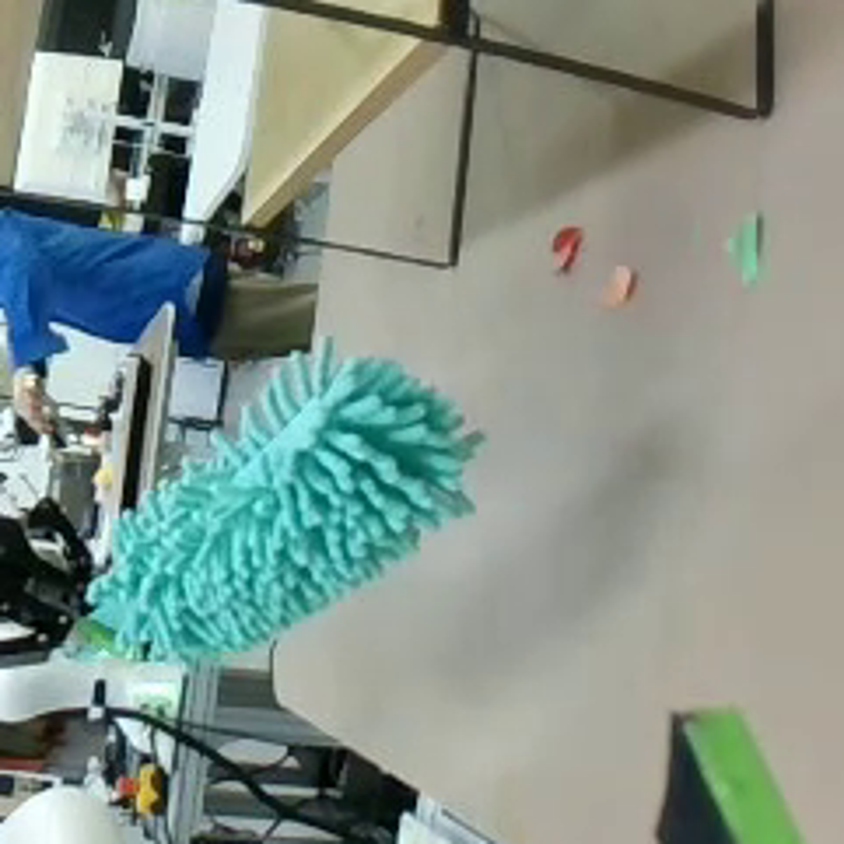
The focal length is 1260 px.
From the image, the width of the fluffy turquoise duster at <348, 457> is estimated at 9.6 centimeters.
